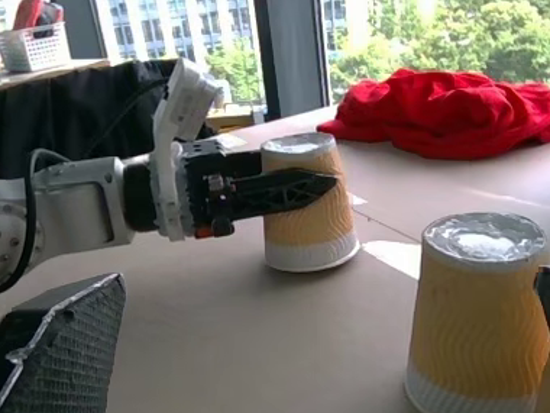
In camera coordinates, the spot at pixel (x=372, y=187) has a depth of 556 mm.
Relative to the camera, the spot at pixel (x=430, y=341) sits at a depth of 262 mm.
In the real scene, the spot at pixel (x=436, y=264) and the spot at pixel (x=366, y=174) are separated by 343 mm, point to point.
The depth at the spot at pixel (x=436, y=264) is 252 mm.
Going straight from the spot at pixel (x=324, y=322) to the spot at pixel (x=298, y=305) covers 27 mm.
